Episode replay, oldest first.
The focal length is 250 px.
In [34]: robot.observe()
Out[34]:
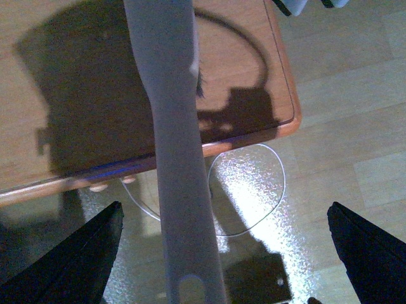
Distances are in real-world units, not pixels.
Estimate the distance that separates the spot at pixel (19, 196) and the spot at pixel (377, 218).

~80.3 cm

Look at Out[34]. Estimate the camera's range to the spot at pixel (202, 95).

~19.0 cm

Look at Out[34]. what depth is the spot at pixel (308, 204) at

~69.4 cm

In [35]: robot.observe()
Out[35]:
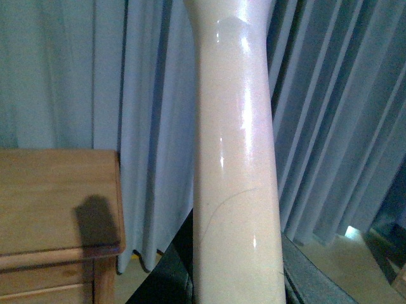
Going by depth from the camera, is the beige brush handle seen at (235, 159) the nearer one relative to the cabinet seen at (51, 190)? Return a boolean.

true

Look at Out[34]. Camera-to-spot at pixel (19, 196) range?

~19.0 cm

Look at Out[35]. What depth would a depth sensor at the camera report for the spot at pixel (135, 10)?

~62.2 cm

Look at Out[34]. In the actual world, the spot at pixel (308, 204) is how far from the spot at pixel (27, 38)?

~69.4 cm

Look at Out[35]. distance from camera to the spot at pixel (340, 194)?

~121.4 cm

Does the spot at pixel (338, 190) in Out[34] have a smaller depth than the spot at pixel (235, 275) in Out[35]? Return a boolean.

false

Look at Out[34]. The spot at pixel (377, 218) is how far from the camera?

~68.3 cm

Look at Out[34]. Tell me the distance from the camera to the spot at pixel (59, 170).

~19.1 cm

